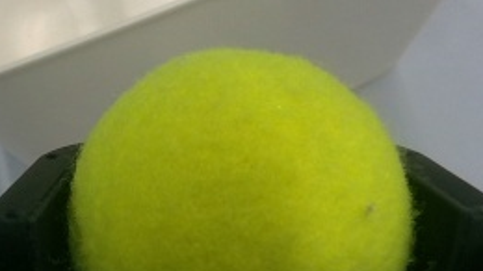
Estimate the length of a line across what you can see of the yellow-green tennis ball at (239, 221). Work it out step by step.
Physical size: about 6.5 cm
Edge pixels: (71, 221), (409, 221)
Size in pixels = 409 - 71 = 338 px
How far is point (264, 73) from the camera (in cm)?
7.2
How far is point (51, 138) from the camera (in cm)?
16.7
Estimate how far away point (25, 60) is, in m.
0.119
